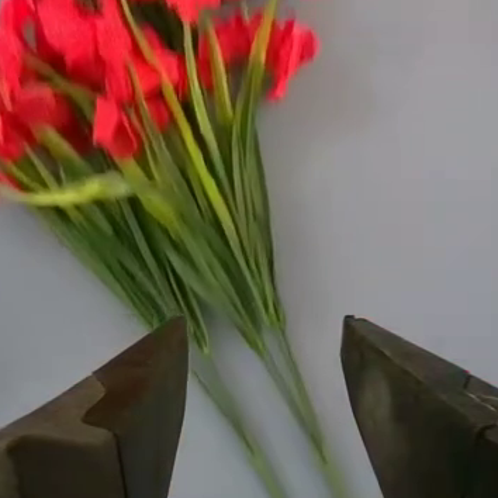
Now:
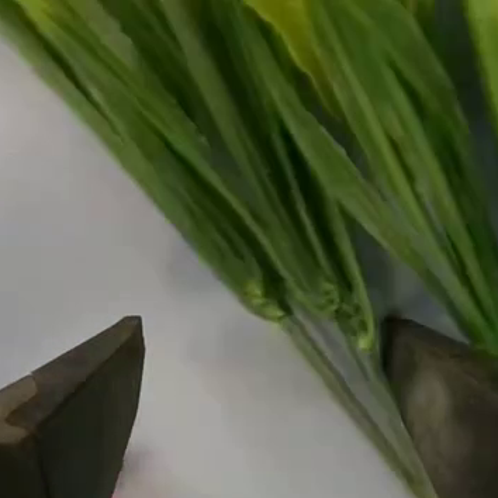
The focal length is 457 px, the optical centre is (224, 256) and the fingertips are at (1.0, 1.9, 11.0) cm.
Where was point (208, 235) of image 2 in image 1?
[134, 301]
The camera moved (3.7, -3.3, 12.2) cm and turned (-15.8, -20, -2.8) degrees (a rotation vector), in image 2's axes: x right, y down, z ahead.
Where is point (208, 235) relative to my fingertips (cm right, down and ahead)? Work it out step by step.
Match in image 1: (134, 301)
Lens distortion: small
With the camera's turn undone = (134, 301) rotated by (15.8, 20, 2.8) degrees = (297, 172)
Parallax in x = 297 - 208 = 89 px
Pixels from centre = 297 - 224 = 73 px
Depth = (focal length * move right - pixels from centre * move ahead) / parallax = (457 * 3.7 - 73 * 12.2) / 89 = (1690.9 - 890.6) / 89 = 800.3 / 89 = 9.0 cm
Right of the camera = (x - centre x) * depth / focal length = (208 - 224) * 9.0 / 457 = -0.3 cm
Down from the camera = (y - centre y) * depth / focal length = (235 - 256) * 9.0 / 457 = -0.4 cm
From the fingertips = (right, down, depth) - fingertips = (-0.3, -0.4, 9.0) - (1.0, 1.9, 11.0) = (-1.3, -2.3, -2.0) cm
Is that point where the fingertips would close? no
